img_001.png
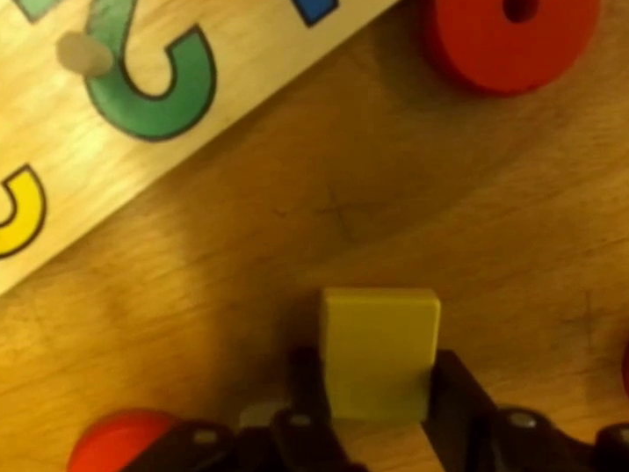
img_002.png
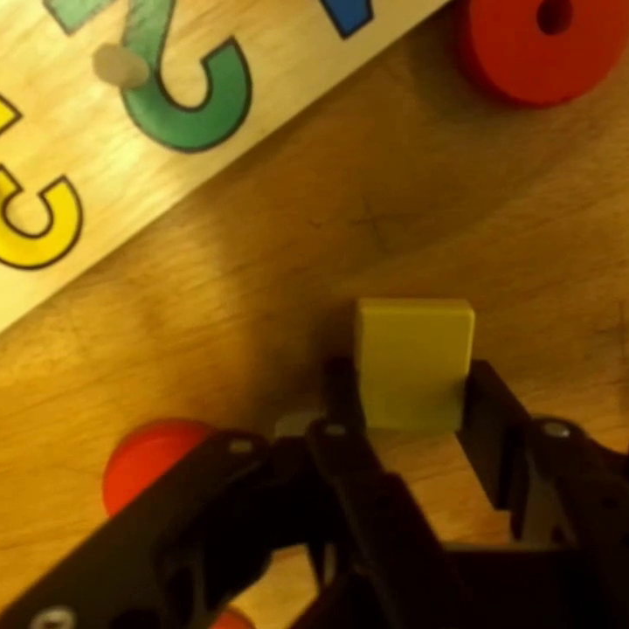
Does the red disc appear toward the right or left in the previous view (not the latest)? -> left
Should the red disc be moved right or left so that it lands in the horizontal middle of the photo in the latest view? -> right
